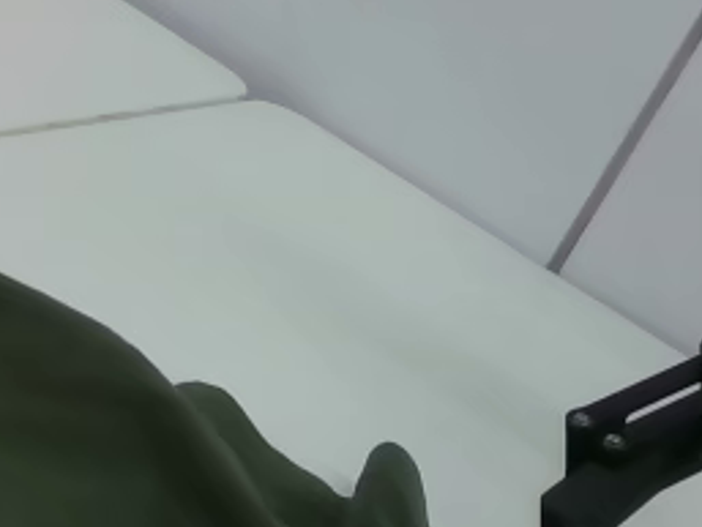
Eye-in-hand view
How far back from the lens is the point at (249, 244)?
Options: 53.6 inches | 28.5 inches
28.5 inches
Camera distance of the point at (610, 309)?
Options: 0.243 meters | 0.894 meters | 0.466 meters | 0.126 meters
0.894 meters
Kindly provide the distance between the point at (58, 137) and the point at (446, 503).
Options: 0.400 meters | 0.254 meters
0.254 meters
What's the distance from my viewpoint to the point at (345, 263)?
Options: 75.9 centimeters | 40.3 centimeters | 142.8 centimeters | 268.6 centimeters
75.9 centimeters
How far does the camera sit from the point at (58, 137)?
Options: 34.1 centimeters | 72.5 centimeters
72.5 centimeters
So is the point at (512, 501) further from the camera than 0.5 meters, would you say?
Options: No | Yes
Yes
